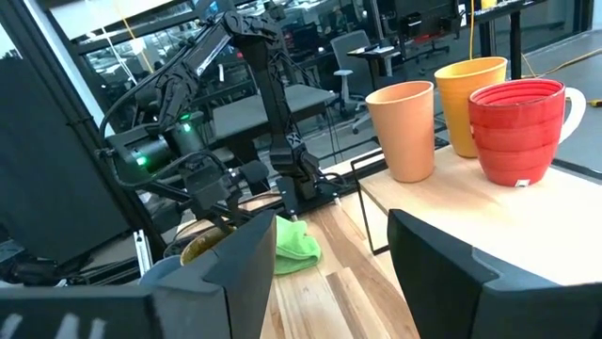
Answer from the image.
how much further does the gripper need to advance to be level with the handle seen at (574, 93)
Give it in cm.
25.8 cm

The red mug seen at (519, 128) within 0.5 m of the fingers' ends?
Yes

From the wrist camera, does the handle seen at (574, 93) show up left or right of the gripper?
Right

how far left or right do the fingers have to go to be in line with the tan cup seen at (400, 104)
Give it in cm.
Right 10.1 cm

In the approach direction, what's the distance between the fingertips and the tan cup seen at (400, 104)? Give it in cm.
28.2 cm

